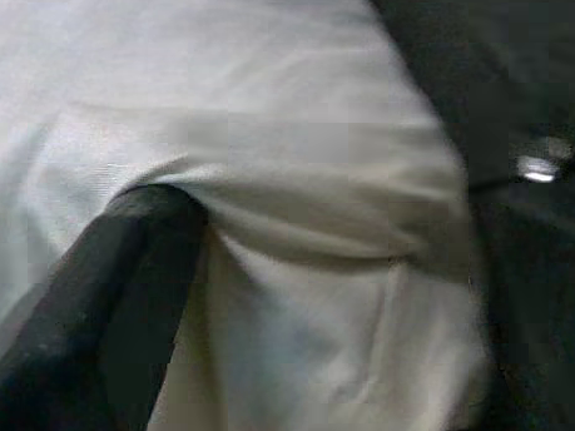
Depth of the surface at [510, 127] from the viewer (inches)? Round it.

The surface at [510, 127] sits about 8 in away.

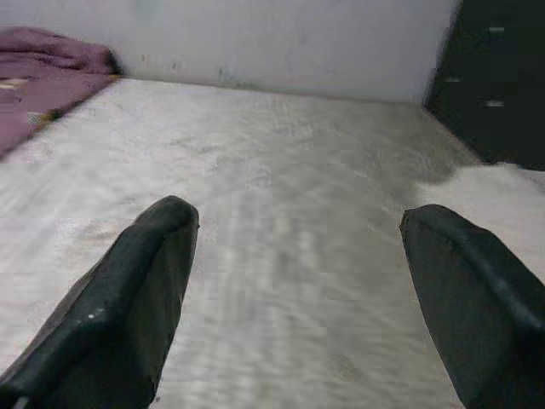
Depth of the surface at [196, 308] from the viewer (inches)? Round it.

The surface at [196, 308] sits about 21 in away.

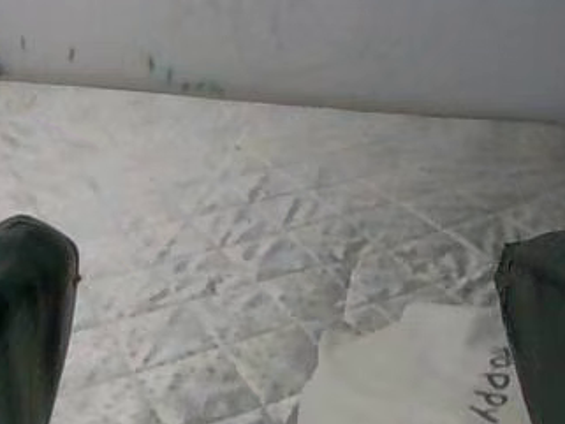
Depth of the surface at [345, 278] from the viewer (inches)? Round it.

The surface at [345, 278] sits about 34 in away.

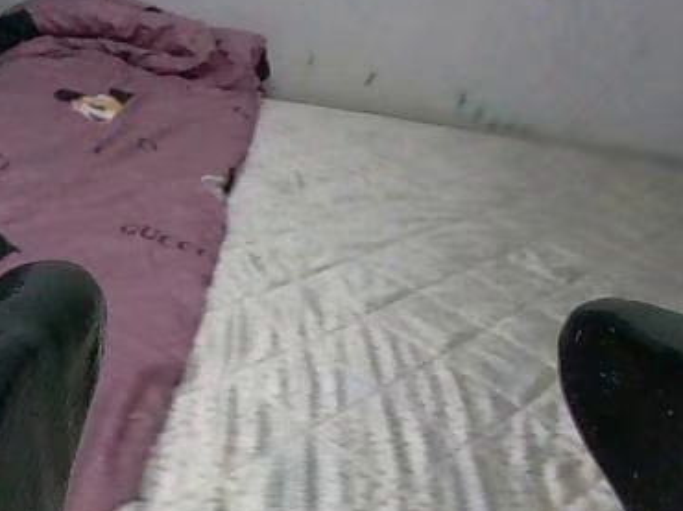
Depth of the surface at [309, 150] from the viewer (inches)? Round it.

The surface at [309, 150] sits about 48 in away.

